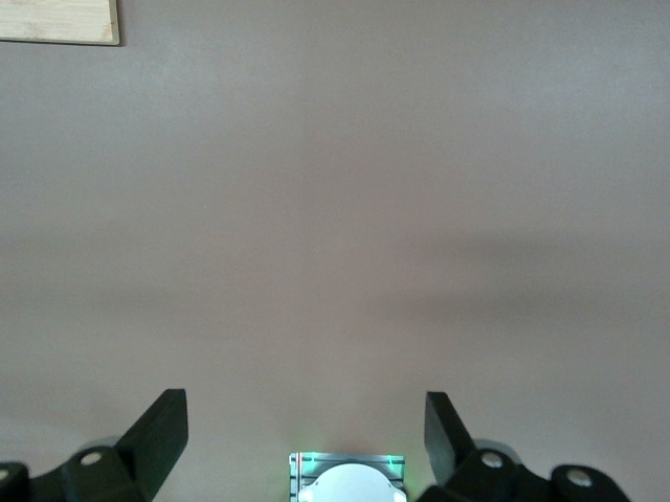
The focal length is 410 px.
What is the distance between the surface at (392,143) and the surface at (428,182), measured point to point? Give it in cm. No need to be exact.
Roughly 7 centimeters

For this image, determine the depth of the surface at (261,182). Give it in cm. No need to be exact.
Roughly 56 centimeters

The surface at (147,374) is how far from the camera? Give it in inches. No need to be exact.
Roughly 25 inches

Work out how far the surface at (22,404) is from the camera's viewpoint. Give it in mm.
Roughly 663 millimeters

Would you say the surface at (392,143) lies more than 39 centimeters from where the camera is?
Yes

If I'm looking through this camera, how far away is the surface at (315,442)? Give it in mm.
Roughly 682 millimeters

